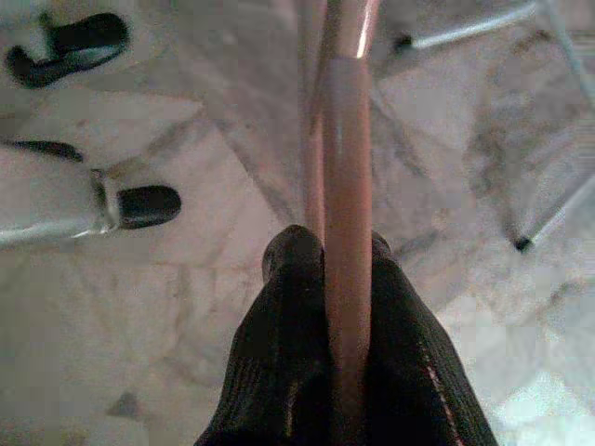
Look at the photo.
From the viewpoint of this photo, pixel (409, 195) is 28.6 in away.
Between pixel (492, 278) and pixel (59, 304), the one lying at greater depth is pixel (492, 278).
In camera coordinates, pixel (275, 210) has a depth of 26.7 in.
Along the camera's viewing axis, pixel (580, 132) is 32.2 in out.
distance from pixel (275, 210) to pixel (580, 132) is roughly 27.3 in
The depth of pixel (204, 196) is 25.9 in.
